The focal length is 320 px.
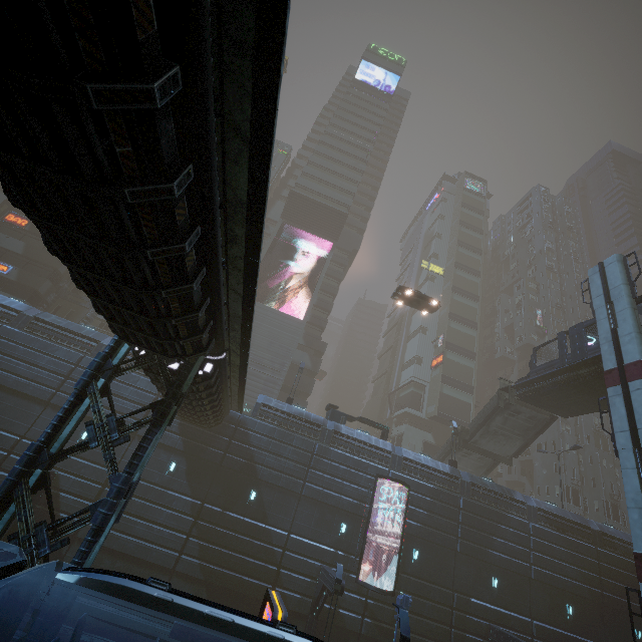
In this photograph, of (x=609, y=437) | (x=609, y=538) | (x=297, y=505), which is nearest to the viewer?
(x=297, y=505)

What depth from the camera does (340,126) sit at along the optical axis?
57219 millimetres

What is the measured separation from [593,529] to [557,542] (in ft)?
14.7

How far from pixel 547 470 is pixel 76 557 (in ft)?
181

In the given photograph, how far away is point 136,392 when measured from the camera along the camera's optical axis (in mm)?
22719

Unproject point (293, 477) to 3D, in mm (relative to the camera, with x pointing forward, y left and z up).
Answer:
(22703, 1951, -11103)

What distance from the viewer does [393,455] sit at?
83.4 feet

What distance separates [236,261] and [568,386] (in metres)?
25.4

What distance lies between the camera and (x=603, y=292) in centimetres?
2086

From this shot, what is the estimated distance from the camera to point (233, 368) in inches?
625

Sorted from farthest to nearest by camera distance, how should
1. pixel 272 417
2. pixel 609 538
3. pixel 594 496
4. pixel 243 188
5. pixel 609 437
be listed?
1. pixel 609 437
2. pixel 594 496
3. pixel 609 538
4. pixel 272 417
5. pixel 243 188

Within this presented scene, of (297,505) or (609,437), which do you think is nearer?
(297,505)

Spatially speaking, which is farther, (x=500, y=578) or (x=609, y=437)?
(x=609, y=437)

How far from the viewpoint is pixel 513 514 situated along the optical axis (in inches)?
1017

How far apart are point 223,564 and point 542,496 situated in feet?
149

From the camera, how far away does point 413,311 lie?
63125mm

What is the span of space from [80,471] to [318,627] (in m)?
17.4

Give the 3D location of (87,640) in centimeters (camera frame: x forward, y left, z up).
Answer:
(1412, 1026, -1405)

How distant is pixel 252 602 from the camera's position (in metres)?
19.3

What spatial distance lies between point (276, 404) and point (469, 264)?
5198 centimetres

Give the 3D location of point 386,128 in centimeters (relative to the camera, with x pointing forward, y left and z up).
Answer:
(7200, -1474, 4309)

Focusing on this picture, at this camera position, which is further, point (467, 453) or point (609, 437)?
point (609, 437)

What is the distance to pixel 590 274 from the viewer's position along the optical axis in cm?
2239
